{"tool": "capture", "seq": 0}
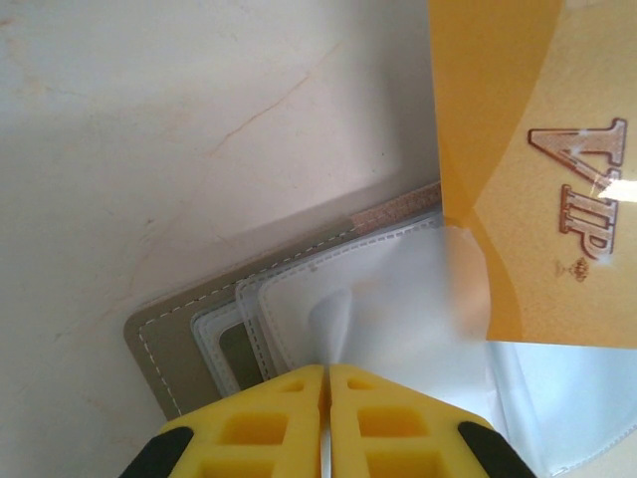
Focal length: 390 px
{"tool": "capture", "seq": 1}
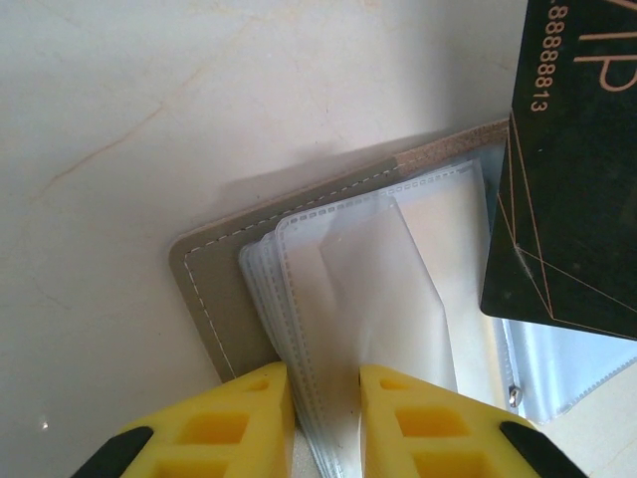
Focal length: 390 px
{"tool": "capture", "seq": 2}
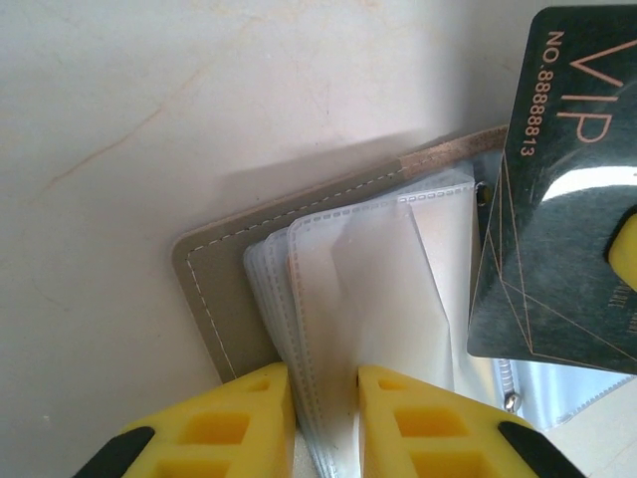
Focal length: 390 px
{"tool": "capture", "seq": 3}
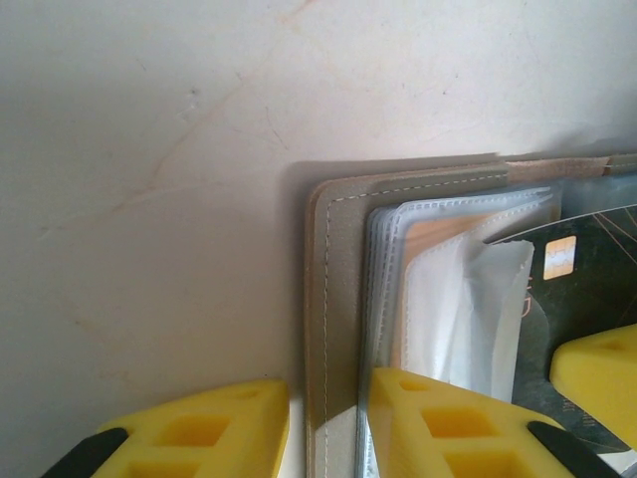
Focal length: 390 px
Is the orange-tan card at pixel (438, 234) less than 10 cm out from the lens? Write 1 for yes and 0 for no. 1
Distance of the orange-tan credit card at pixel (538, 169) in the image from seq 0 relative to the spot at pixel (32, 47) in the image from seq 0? About 10.2 cm.
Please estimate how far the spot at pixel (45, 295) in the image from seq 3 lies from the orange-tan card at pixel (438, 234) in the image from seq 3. Estimated: 7.3 cm.
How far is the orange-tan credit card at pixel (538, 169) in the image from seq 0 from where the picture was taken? Somewhere near 7.7 cm.
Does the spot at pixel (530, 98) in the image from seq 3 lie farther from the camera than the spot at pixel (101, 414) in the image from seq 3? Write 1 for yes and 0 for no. 1
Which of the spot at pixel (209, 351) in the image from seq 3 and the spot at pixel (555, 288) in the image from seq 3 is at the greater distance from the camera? The farther one is the spot at pixel (555, 288) in the image from seq 3.
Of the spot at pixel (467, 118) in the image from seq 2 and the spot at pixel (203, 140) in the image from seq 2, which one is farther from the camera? The spot at pixel (467, 118) in the image from seq 2 is further.
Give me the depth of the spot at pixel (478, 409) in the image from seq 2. It's 6.7 cm away.
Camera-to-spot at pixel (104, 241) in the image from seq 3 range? Looks like 6.2 cm.
